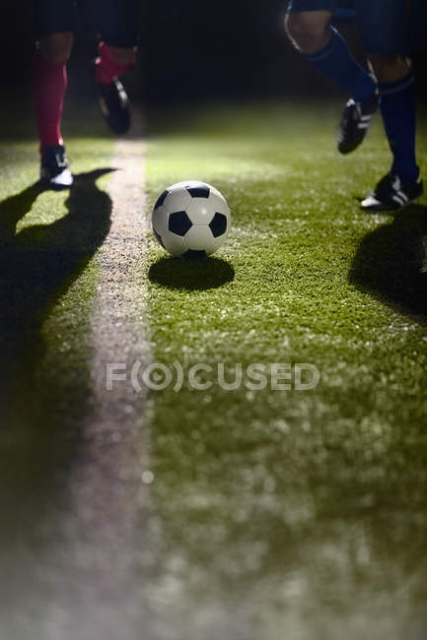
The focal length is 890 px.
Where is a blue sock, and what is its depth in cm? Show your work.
Location: (400, 124)
Edges: (396, 81), (405, 179)
Span in pixels = √((405 - 396)² + (179 - 81)²) = 98 px
Real span ≈ 31.9 cm
Distance = focal length × real span / span in pixels = 890 × 31.9 / 98 = 289.7 cm
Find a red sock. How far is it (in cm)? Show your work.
Location: (48, 98)
Edges: (39, 51), (41, 153)
Span in pixels = √((41 - 39)² + (153 - 51)²) = 102 px
Real span ≈ 36.5 cm
Distance = focal length × real span / span in pixels = 890 × 36.5 / 102 = 318.5 cm
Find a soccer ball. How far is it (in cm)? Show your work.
Location: (191, 220)
Edges: (152, 217), (230, 222)
Span in pixels = √((230 - 152)² + (222 - 217)²) = 78 px
Real span ≈ 21.3 cm
Distance = focal length × real span / span in pixels = 890 × 21.3 / 78 = 243.0 cm
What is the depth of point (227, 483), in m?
1.720
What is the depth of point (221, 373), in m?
1.949
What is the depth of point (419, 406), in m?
1.878
